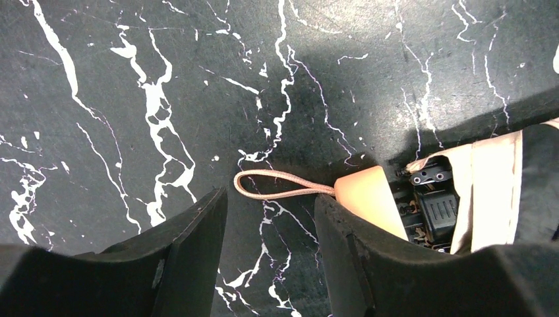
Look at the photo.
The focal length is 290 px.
The estimated depth of the spot at pixel <168, 100> from the camera is 147 millimetres.
From the lens, the spot at pixel <331, 150> is about 141 millimetres away.
Measured from the camera, the closer of the spot at pixel <58, 81> and the spot at pixel <393, 216> is the spot at pixel <393, 216>.
Along the camera's viewing axis, the spot at pixel <213, 244> is 120 millimetres out.
distance from the spot at pixel <331, 150> to the spot at pixel <213, 244> is roughly 70 millimetres
The camera depth at the spot at pixel <122, 132> is 158 millimetres.
The distance separating the spot at pixel <393, 216> and the spot at pixel <340, 22> is roughly 84 millimetres.
Straight-line distance, the spot at pixel <168, 100> to the spot at pixel <58, 81>: 65 millimetres.
